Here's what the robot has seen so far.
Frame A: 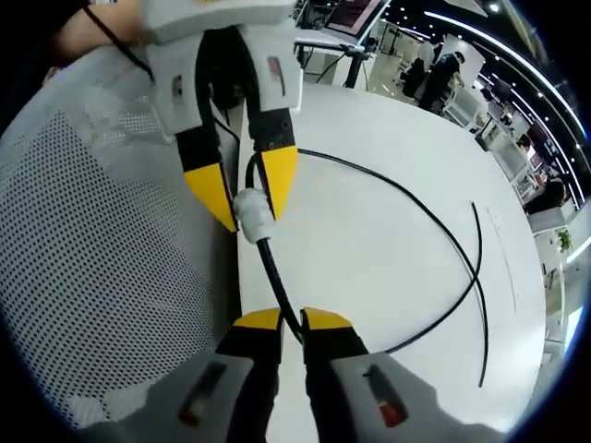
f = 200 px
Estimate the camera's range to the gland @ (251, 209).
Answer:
10.4 centimetres
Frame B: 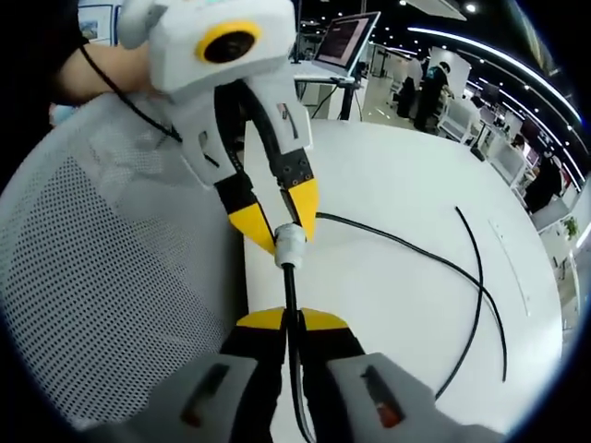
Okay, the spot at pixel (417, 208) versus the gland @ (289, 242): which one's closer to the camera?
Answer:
the gland @ (289, 242)
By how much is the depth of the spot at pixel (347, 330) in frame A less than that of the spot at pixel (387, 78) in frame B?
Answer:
375.7 centimetres
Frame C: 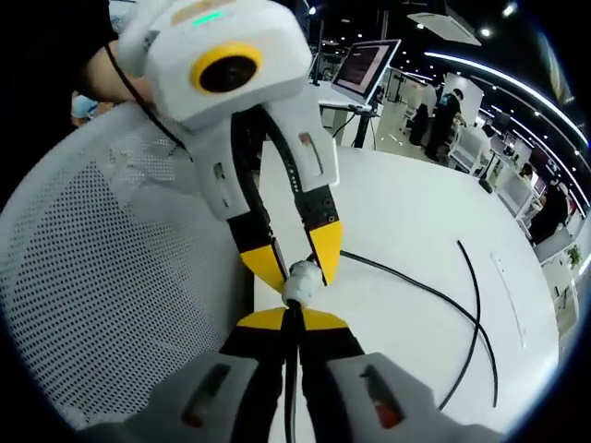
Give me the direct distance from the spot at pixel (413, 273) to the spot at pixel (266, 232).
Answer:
26.6 centimetres
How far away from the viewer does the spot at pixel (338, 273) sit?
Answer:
25.9 centimetres
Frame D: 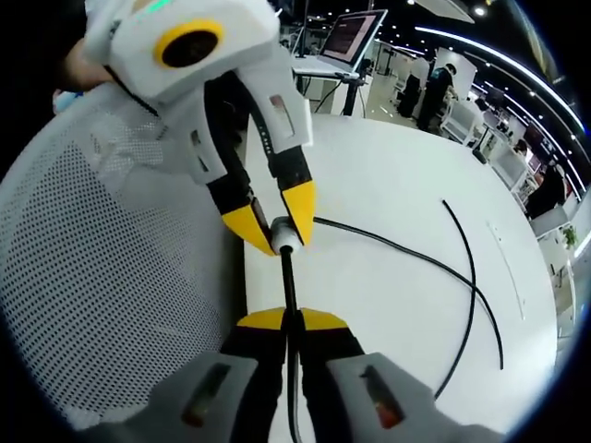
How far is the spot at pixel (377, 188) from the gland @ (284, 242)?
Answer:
26.4 centimetres
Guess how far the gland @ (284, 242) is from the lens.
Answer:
12.9 centimetres
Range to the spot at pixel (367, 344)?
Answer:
17.5 centimetres
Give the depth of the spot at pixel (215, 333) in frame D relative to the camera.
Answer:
17.2 centimetres
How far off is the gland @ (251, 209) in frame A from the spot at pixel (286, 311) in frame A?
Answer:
6.2 centimetres
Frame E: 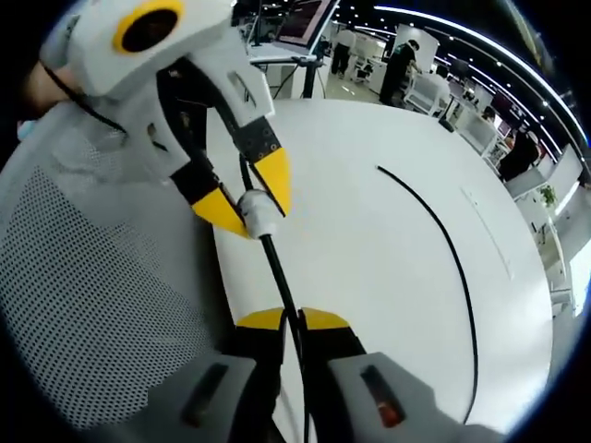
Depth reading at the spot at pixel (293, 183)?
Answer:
29.5 centimetres
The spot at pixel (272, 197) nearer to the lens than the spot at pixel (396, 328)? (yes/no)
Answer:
yes
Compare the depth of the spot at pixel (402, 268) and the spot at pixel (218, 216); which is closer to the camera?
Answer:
the spot at pixel (218, 216)
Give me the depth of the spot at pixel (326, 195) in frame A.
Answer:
25.0 centimetres
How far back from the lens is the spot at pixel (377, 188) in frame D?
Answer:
32.9 centimetres
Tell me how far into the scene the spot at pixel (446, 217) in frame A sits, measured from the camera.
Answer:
27.0 centimetres
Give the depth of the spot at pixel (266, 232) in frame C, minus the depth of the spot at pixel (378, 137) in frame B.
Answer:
-36.8 centimetres
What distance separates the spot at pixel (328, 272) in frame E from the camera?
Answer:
22.1 centimetres
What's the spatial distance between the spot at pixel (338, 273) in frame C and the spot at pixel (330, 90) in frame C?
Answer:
64.9 centimetres
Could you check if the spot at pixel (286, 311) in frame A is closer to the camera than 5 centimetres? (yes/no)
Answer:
no
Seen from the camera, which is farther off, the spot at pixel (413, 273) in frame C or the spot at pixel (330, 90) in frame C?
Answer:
the spot at pixel (330, 90) in frame C
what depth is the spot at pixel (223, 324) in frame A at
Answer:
16.7 centimetres
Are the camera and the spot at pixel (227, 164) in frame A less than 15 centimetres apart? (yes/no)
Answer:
no
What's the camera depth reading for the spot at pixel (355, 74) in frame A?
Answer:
52.7 centimetres
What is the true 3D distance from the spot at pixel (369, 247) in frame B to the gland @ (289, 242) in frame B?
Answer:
16.8 centimetres
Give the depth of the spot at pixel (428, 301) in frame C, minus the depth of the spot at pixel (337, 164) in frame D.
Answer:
-12.7 centimetres
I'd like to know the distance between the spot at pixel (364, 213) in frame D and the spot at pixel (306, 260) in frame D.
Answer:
12.4 centimetres
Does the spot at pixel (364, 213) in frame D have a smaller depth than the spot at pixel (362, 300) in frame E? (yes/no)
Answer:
no
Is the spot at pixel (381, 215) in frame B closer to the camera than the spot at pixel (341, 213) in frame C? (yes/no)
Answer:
yes
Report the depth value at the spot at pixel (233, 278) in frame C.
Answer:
24.1 centimetres
